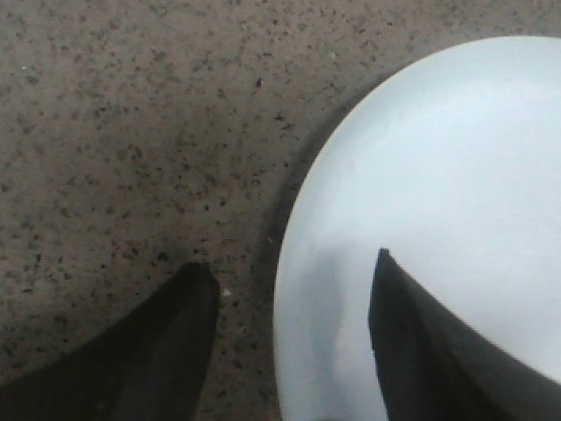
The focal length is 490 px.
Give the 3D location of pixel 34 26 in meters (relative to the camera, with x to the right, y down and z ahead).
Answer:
(-0.078, -0.058, 0.158)

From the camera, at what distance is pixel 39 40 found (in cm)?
15.8

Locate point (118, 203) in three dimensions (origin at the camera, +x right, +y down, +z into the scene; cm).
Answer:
(-4.8, -0.2, 15.1)

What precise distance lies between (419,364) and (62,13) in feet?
0.489

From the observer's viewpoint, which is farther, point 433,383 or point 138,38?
point 138,38

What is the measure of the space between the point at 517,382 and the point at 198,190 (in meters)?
0.106

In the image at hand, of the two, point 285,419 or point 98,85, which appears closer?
point 285,419

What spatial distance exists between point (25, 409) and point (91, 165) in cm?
9.7

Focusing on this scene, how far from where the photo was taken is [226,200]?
0.511 feet

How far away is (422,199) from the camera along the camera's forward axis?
16.1 cm

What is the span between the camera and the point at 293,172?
0.160 m

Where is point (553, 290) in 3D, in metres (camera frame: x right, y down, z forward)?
(0.090, 0.026, 0.163)

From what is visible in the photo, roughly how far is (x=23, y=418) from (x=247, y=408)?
8.9 centimetres

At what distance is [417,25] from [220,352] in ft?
0.437

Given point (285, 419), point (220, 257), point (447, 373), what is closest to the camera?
point (447, 373)

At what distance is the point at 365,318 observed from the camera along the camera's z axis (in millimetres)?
150

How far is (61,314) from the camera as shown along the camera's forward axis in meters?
0.142

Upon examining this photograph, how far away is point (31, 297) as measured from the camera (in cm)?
14.2

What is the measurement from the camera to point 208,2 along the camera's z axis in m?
0.170

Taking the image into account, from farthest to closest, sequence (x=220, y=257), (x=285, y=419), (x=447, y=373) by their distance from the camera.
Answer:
(x=220, y=257) → (x=285, y=419) → (x=447, y=373)

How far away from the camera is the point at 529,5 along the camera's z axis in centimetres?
19.1

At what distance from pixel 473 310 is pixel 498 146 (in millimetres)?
57

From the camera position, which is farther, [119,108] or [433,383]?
[119,108]
